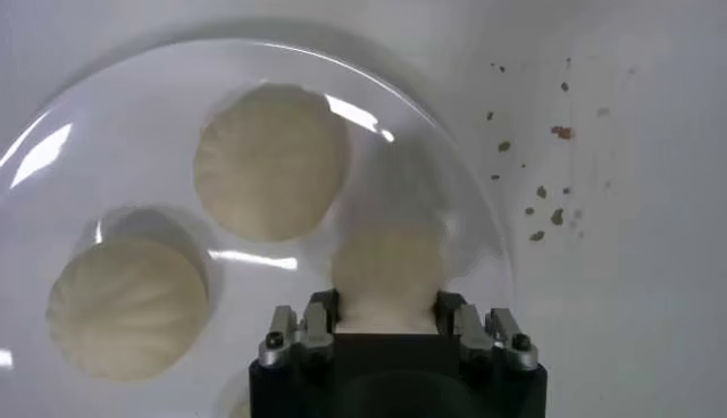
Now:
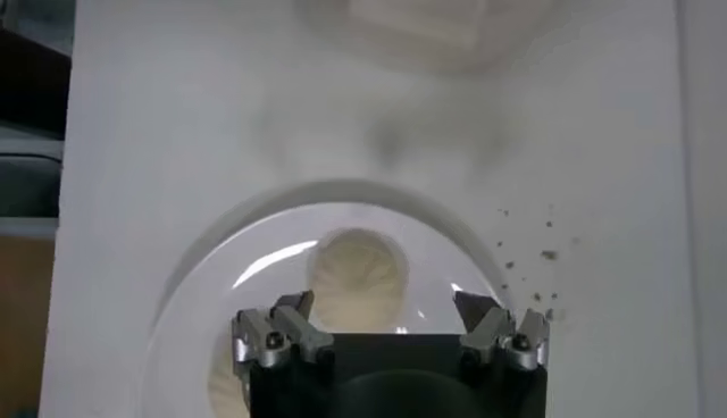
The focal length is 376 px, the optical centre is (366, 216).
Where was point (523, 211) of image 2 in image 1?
[527, 69]
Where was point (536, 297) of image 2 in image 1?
[541, 192]
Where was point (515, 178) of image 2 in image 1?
[517, 19]
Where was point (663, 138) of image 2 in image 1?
out of view
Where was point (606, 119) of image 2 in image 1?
out of view
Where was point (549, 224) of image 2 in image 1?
[565, 88]
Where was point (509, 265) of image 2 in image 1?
[504, 146]
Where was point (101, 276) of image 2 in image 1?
out of view
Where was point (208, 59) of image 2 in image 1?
out of view
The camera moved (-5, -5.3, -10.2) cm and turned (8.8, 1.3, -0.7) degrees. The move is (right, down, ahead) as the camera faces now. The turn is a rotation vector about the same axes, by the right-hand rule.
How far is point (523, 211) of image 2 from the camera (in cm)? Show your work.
In image 1: (527, 69)
Lens distortion: small
Without the rotation = (527, 69) rotated by (-8.8, -1.3, 0.7) degrees = (511, 135)
Disparity in y = 135 - 211 = -76 px
Pixels from centre = 135 - 216 = -81 px
Depth = (focal length * move down - pixels from centre * move ahead) / disparity = (376 * (-5.3) - (-81) * (-10.2)) / (-76) = (-1992.8 - 826.2) / (-76) = -2819 / (-76) = 37.1 cm
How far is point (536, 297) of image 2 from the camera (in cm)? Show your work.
In image 1: (541, 192)
Lens distortion: small
Without the rotation = (541, 192) rotated by (-8.8, -1.3, 0.7) degrees = (531, 252)
Disparity in y = 252 - 297 = -45 px
Pixels from centre = 252 - 216 = 36 px
Depth = (focal length * move down - pixels from centre * move ahead) / disparity = (376 * (-5.3) - 36 * (-10.2)) / (-45) = (-1992.8 - (-367.2)) / (-45) = -1625.6 / (-45) = 36.1 cm
